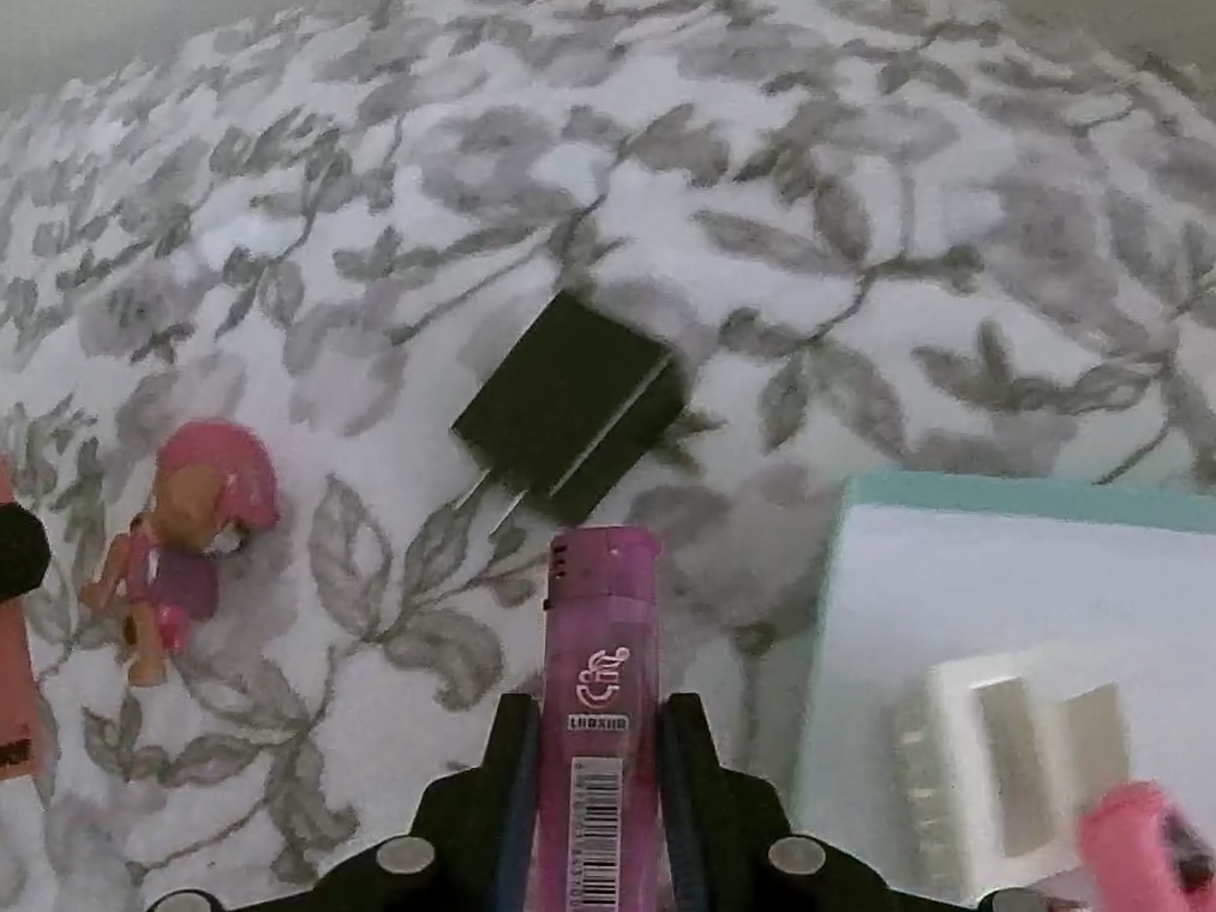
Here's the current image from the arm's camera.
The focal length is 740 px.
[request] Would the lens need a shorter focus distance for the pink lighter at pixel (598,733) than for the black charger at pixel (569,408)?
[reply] Yes
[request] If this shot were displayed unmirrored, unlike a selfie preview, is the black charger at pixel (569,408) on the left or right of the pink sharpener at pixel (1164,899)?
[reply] Left
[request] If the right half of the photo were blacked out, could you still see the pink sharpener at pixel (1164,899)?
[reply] No
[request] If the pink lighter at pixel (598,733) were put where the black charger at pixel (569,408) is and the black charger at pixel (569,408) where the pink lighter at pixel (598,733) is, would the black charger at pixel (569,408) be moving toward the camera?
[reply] Yes
